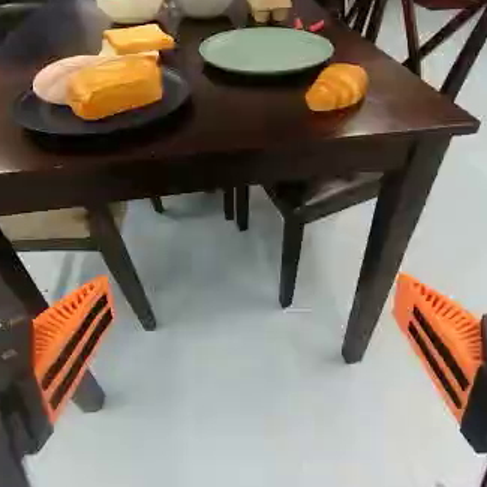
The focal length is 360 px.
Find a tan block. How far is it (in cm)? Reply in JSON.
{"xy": [268, 0], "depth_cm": 84.7}
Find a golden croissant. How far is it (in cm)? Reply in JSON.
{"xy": [339, 89], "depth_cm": 51.3}
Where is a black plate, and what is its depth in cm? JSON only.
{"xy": [165, 110], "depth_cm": 50.3}
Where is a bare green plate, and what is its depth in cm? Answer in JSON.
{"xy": [268, 48], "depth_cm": 71.2}
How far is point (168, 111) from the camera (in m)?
0.50
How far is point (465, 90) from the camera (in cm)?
235.7
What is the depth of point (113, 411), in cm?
87.9
